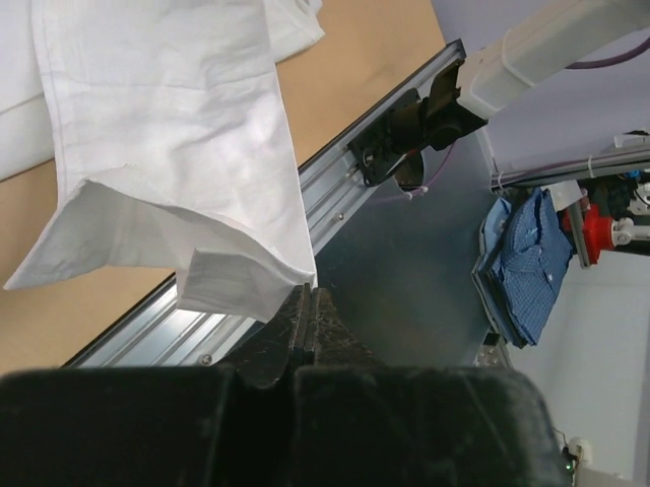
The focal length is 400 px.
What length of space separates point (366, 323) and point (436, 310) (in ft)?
0.615

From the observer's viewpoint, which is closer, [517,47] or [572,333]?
[517,47]

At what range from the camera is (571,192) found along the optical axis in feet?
3.025

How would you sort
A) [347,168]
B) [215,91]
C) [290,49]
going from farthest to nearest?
[347,168]
[290,49]
[215,91]

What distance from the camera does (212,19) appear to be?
1.233 ft

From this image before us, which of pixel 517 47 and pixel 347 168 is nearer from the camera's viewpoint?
pixel 517 47

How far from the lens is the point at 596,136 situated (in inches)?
27.81

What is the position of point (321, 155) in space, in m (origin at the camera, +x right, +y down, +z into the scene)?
(-0.008, -0.115, 0.489)

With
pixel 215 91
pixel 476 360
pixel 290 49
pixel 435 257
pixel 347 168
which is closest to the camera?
pixel 215 91

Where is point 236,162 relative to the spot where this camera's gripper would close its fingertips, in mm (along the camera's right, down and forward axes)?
(-79, -96, 218)

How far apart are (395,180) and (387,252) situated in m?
0.111

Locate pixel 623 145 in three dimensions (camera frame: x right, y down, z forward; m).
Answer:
(0.516, -0.181, 0.687)

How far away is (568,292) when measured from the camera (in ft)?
8.644

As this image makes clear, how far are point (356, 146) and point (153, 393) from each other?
1.693 ft

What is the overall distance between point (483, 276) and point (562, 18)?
0.502 meters

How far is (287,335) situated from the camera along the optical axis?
95 millimetres

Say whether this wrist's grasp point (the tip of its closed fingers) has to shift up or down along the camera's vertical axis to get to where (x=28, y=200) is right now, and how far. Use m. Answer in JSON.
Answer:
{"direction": "up", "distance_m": 0.051}

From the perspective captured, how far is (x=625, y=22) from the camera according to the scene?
0.326 m

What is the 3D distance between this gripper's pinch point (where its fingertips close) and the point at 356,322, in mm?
396

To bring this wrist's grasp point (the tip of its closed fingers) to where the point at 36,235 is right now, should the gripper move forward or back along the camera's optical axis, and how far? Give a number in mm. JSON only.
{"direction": "forward", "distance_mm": 133}

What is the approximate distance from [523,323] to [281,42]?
0.651m

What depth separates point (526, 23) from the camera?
0.388 meters

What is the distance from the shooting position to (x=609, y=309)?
2403mm

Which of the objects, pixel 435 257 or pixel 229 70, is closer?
pixel 229 70

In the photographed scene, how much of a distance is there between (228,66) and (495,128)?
0.609m

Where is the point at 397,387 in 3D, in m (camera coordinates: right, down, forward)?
(0.006, 0.011, 0.033)

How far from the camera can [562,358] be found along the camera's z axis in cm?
226.0
